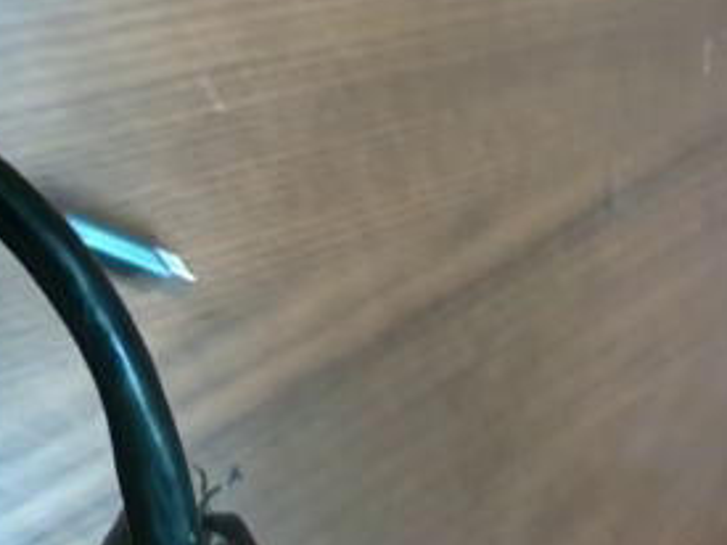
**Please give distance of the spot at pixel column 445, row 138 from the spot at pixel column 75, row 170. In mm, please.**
94 millimeters

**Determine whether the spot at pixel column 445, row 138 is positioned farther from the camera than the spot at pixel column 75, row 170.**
Yes

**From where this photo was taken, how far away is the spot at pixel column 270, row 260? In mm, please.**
194 millimeters

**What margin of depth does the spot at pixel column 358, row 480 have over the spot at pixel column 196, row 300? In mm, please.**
44 millimeters

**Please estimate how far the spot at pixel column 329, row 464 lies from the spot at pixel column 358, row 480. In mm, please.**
12 millimeters

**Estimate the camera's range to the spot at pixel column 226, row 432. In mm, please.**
199 millimeters

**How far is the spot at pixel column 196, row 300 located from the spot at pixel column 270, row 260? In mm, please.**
20 millimeters

